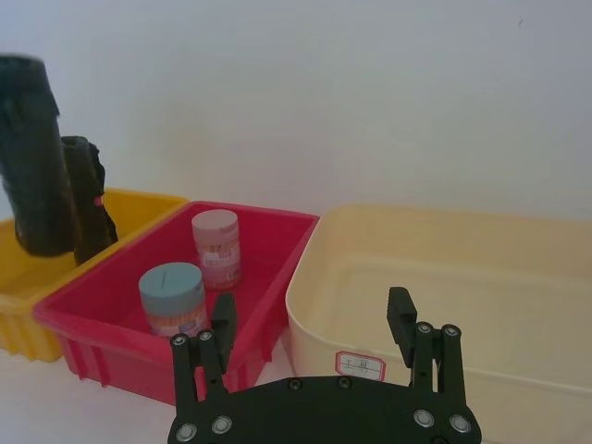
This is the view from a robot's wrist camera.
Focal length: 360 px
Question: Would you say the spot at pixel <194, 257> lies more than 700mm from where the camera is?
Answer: No

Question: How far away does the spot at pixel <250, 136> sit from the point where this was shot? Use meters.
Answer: 0.518m

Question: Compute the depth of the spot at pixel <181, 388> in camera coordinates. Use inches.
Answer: 5.0in

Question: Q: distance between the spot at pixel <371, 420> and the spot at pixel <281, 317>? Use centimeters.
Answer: 22.9cm

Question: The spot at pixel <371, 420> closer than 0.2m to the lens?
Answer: Yes

